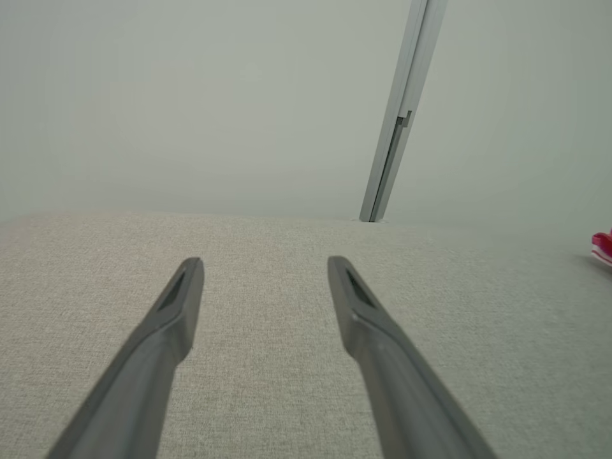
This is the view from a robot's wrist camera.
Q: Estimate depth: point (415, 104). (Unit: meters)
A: 0.709 m
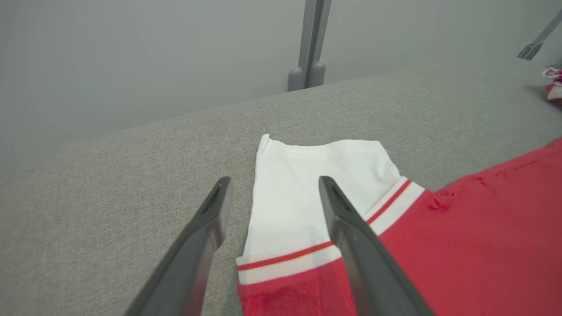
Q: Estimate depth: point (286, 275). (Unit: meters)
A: 0.142 m
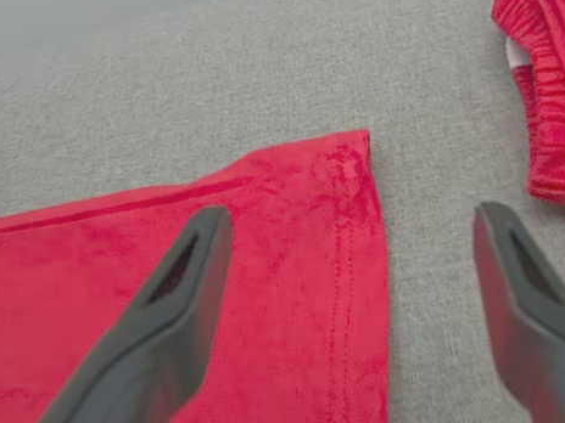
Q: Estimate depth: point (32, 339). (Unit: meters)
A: 0.225 m
